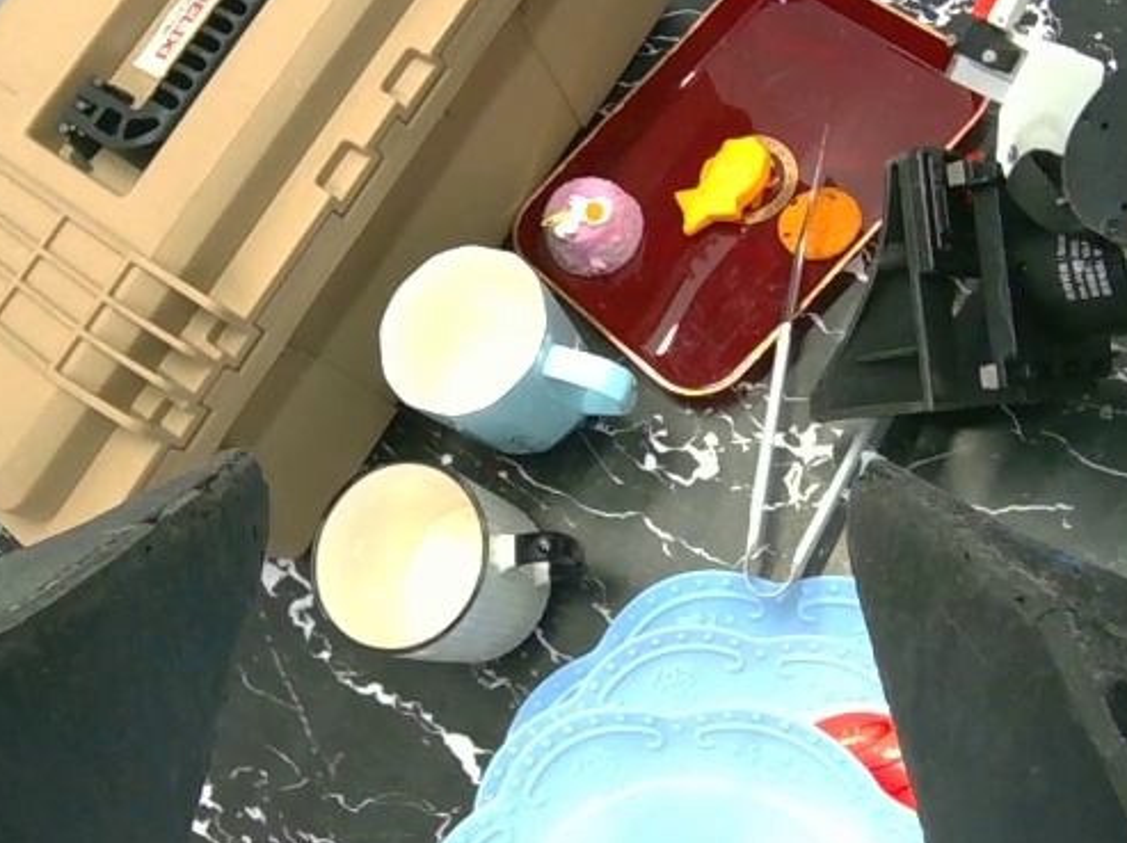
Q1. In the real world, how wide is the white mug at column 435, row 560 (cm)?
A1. 8.0

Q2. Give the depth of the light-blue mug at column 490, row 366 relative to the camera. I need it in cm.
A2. 44.5

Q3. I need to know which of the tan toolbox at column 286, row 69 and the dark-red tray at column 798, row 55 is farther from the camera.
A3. dark-red tray

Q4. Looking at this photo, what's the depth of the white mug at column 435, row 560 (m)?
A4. 0.439

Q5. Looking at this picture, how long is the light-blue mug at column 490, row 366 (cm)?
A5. 11.0

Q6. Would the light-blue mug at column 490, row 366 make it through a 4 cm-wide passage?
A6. No.

